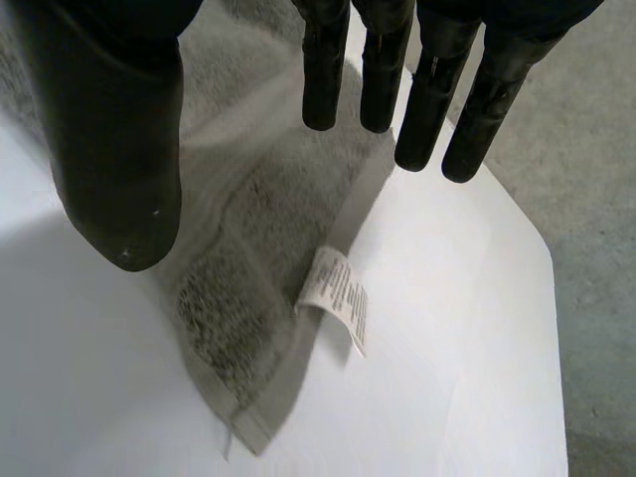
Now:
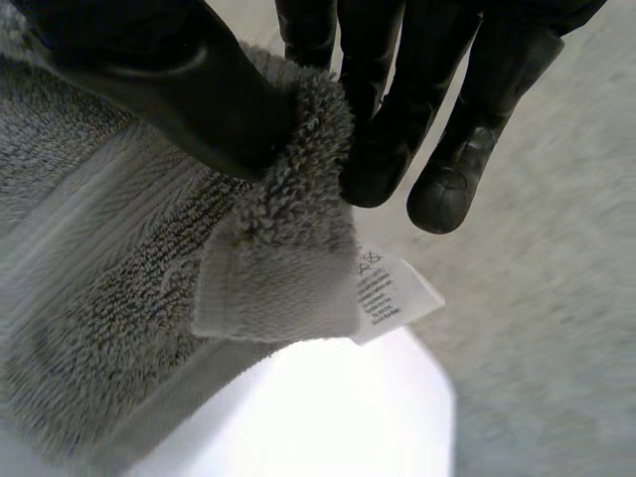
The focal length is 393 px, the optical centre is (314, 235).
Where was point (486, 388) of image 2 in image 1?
[589, 248]
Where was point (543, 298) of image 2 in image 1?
out of view
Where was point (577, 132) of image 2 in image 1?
out of view
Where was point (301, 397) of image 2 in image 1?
[405, 203]
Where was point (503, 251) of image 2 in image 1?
out of view
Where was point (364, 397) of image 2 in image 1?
[467, 225]
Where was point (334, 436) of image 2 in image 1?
[443, 251]
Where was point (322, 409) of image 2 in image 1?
[428, 222]
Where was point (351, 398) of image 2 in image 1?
[455, 222]
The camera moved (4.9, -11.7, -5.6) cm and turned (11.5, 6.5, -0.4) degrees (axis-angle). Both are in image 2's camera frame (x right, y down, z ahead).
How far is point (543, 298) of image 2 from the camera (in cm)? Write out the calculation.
Match in image 1: out of view, so can't triangulate
Depth ≈ 58.6 cm
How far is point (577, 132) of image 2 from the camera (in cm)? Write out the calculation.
Match in image 1: out of view, so can't triangulate
Depth ≈ 51.3 cm
